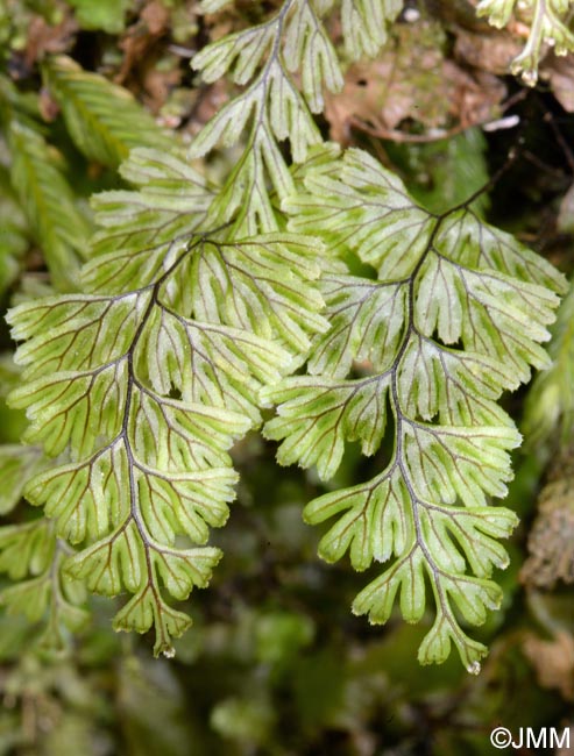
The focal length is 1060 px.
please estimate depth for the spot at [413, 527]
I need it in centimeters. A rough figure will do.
9

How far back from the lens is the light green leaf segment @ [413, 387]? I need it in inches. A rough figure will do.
4

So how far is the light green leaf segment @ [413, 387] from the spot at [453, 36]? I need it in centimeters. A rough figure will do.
4

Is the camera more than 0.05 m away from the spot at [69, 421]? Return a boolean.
True

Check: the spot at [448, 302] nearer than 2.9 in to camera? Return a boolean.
False

